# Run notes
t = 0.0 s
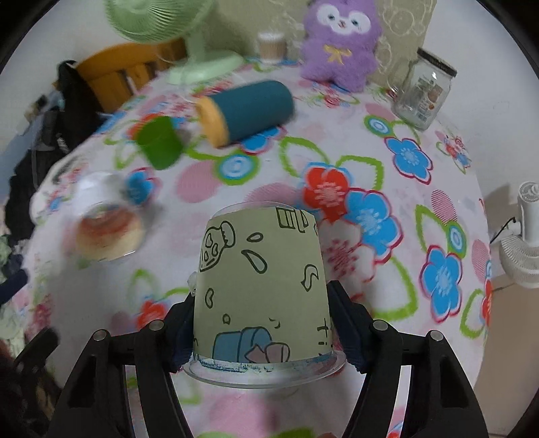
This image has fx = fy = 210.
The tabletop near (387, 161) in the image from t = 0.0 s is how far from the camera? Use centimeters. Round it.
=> 22 centimeters
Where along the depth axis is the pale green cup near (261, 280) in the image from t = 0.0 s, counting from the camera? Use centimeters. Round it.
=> 7 centimeters
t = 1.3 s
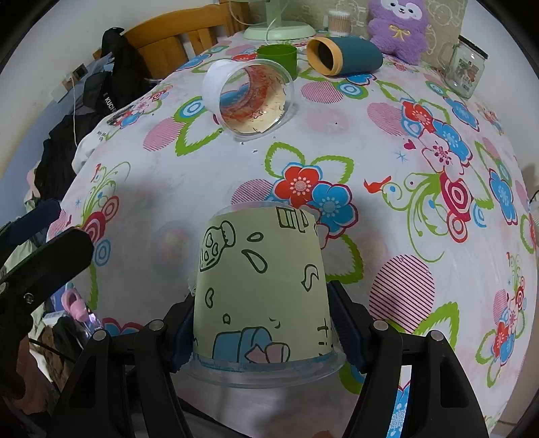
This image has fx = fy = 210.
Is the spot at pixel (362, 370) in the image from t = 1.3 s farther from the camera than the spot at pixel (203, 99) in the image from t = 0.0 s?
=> no
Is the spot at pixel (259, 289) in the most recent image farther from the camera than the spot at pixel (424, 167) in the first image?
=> no
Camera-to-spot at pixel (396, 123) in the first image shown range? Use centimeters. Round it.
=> 26 centimeters
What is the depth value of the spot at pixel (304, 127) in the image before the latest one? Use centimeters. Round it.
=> 24 centimeters
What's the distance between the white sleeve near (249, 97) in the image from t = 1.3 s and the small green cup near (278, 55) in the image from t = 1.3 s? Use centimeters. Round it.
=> 7 centimeters
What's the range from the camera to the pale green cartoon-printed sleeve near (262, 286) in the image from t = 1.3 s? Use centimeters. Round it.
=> 7 centimeters
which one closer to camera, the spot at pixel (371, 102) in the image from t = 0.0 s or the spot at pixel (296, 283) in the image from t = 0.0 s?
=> the spot at pixel (296, 283) in the image from t = 0.0 s
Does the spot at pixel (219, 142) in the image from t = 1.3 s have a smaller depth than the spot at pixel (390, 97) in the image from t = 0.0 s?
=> yes
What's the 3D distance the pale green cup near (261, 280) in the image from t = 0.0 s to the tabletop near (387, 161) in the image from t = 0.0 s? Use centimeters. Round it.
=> 24 centimeters
